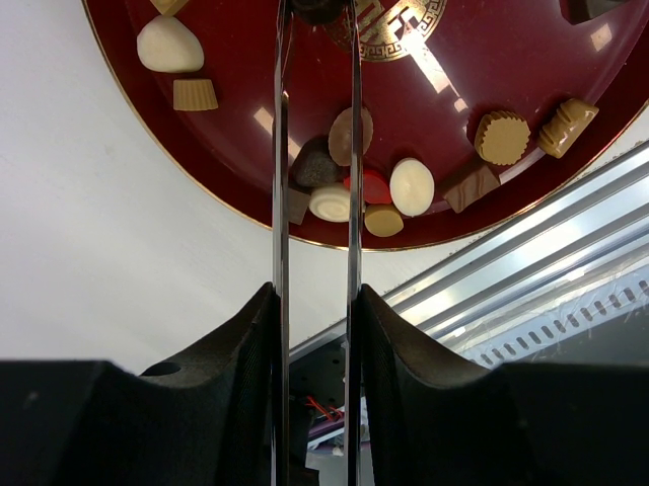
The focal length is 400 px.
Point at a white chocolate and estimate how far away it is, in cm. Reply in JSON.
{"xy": [411, 179], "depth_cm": 24.5}
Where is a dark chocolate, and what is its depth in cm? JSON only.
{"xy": [474, 181], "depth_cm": 24.6}
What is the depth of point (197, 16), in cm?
22.0
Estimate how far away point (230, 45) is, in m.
0.227
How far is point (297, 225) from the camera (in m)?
0.270
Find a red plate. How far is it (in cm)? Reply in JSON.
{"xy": [514, 56], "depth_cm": 21.8}
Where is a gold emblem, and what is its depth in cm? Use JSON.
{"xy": [381, 24], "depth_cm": 21.4}
